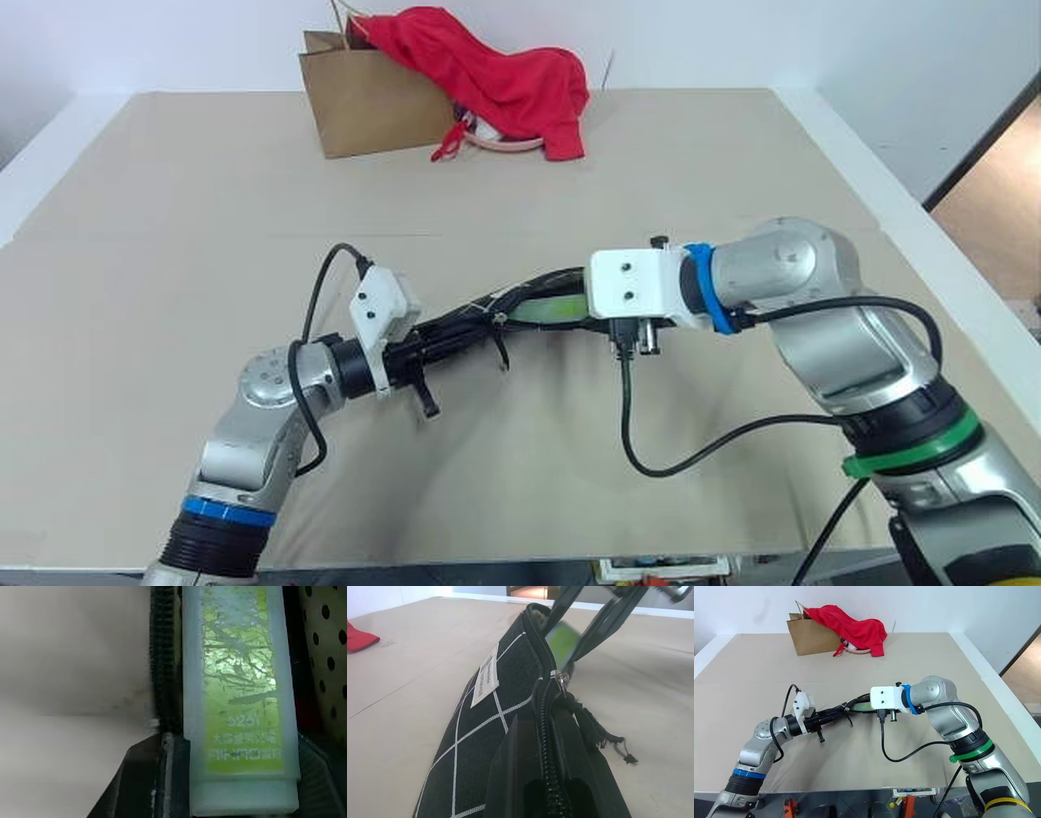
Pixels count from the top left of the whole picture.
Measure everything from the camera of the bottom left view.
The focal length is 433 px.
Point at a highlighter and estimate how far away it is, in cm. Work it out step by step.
Location: (239, 667)
Edge pixels: (182, 629), (285, 623)
Apparent size = sqrt((285 - 182)^2 + (629 - 623)^2) = 103 px
Physical size: about 2.3 cm
Distance = focal length * physical size / apparent size = 433 * 2.3 / 103 = 9.7 cm
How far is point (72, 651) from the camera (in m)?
0.158
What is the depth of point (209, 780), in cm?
8.5
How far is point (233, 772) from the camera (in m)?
0.086
